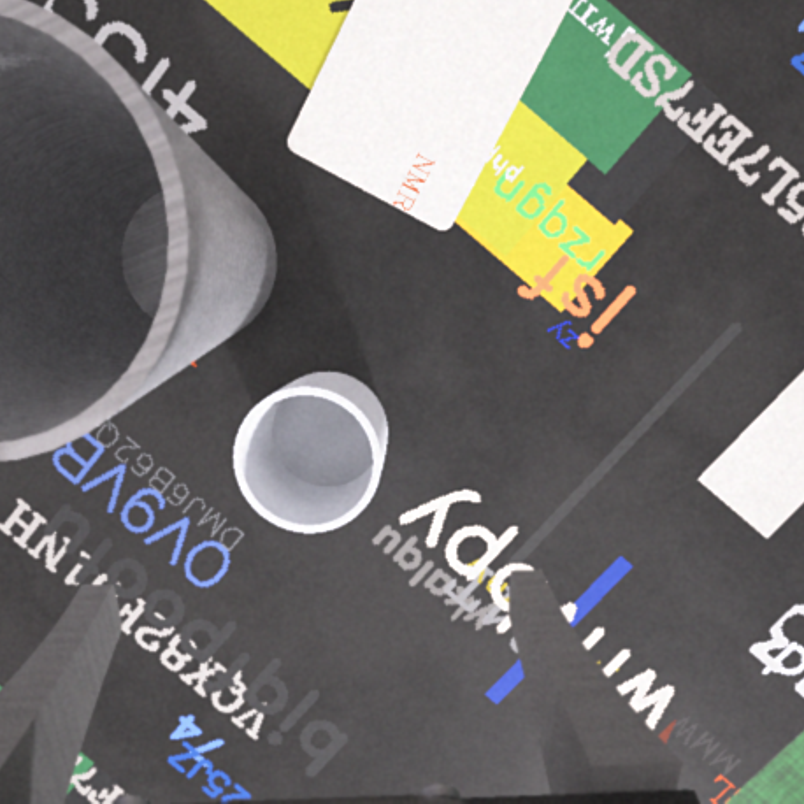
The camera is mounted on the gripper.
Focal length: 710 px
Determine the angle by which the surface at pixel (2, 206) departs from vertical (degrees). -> 6
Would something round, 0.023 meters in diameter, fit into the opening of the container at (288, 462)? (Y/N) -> Y.
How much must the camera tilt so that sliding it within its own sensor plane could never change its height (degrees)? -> 10
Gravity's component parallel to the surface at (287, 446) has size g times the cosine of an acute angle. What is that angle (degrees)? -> 89
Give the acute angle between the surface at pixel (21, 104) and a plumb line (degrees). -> 5
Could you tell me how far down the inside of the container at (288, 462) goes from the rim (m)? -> 0.034
